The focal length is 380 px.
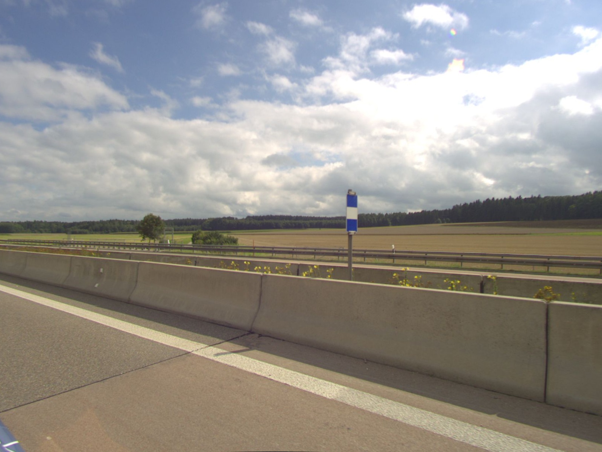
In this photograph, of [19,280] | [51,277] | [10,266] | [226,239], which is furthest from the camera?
[226,239]

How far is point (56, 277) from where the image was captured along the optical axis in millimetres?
10067

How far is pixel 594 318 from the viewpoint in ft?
10.8

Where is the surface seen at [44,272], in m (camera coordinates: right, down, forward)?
(-7.60, 1.34, 10.70)

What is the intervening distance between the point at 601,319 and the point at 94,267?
30.4ft

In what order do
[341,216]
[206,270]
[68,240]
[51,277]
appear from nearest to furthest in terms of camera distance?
[341,216] < [206,270] < [51,277] < [68,240]

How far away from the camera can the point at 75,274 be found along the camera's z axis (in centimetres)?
937

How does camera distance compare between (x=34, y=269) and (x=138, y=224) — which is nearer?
(x=34, y=269)

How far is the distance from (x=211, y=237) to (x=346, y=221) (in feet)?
239

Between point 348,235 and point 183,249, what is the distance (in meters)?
32.9

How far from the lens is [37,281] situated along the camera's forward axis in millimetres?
10628

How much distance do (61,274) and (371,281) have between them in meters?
8.42

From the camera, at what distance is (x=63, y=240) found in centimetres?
5714

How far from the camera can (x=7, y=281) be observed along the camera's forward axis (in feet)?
36.0

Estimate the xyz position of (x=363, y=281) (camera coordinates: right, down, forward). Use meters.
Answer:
(1.15, 0.98, 6.98)

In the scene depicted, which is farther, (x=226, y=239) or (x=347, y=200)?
(x=226, y=239)

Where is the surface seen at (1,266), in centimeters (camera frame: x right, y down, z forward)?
(-1097, 145, 1314)

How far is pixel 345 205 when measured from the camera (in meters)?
5.49

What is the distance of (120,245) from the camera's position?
43.9m

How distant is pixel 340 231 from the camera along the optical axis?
217 inches

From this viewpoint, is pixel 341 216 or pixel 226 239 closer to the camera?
pixel 341 216

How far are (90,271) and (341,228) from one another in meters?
6.66

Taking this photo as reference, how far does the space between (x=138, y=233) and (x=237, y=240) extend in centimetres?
2273
